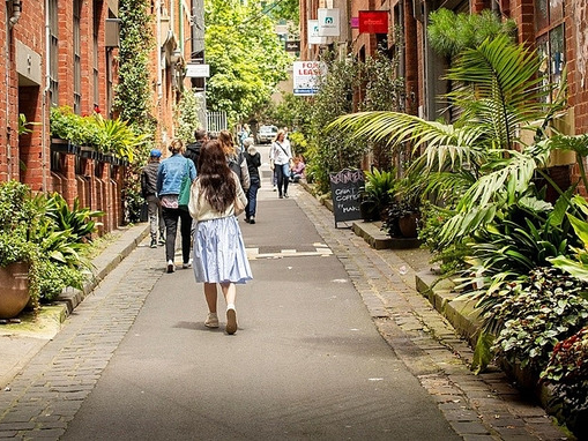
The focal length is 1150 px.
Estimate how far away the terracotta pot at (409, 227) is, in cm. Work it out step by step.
Endpoints: (408, 213), (408, 238)
True size ≈ 36.0 cm
Size in the image = 238 − 213 = 25 px
Depth = focal length × true size / size in the image = 1150 × 36.0 / 25 = 1656.0 cm
